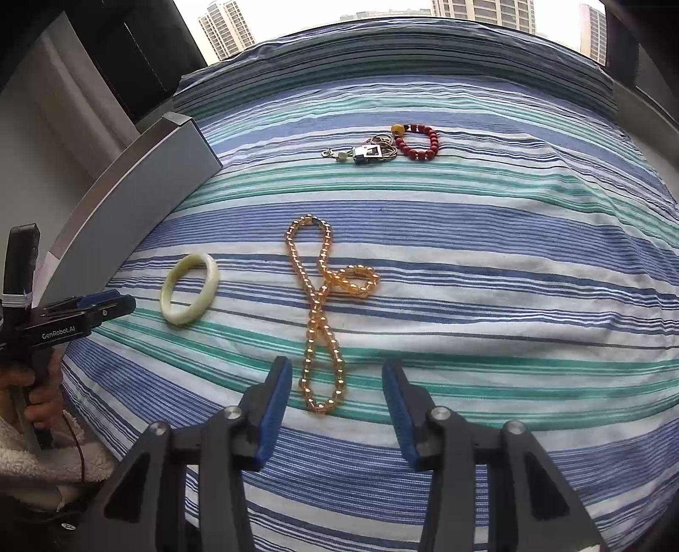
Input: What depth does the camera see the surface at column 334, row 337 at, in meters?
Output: 0.197 m
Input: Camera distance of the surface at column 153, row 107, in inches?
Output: 25.6 in
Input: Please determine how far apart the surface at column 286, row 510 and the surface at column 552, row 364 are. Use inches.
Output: 9.0 in
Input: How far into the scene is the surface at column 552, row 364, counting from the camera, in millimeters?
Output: 142 mm
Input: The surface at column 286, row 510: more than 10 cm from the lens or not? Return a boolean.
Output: true
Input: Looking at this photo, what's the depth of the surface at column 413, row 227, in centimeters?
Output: 22.7 cm
